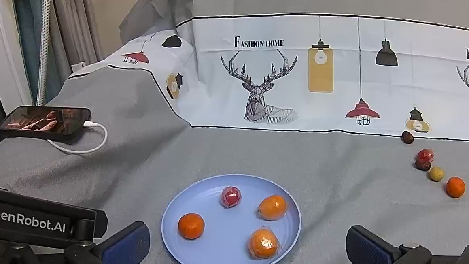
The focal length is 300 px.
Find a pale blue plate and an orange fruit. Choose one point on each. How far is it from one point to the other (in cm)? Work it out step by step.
Pale blue plate: pixel (221, 254), depth ≈ 40.5 cm
Orange fruit: pixel (191, 224), depth ≈ 41.9 cm
Difference in the image plane ≈ 5.8 cm
Depth difference = 41.9 - 40.5 = 1.4 cm
Total distance = √(difference in the image plane² + depth difference²) = √(5.8² + 1.4²) = 6.0 cm
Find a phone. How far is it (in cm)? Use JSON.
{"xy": [29, 122], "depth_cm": 39.8}
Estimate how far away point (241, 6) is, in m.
0.725
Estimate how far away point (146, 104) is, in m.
0.581
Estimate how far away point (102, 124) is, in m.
0.455
